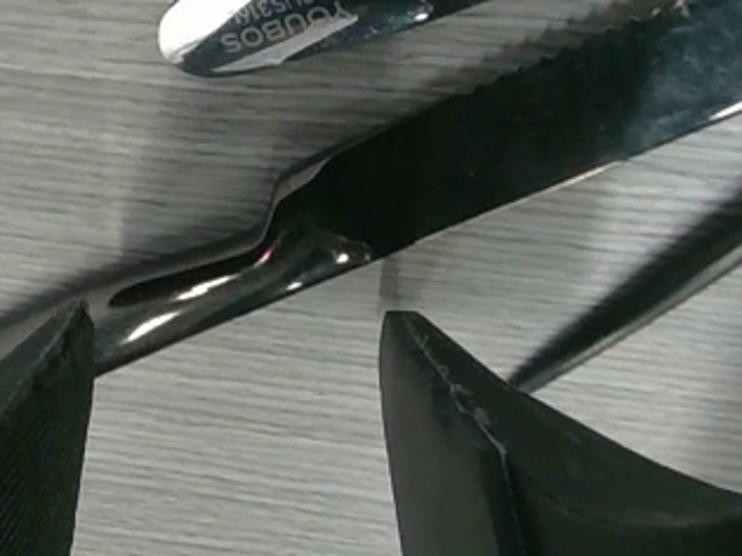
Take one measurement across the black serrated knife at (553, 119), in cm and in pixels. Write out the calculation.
True span ≈ 1.7 cm
Opposite edges: (532, 67), (578, 178)
Span in pixels = √((578 - 532)² + (178 - 67)²) = 120 px
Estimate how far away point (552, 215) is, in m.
0.14
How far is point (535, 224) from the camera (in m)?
0.14
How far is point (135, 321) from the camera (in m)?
0.15
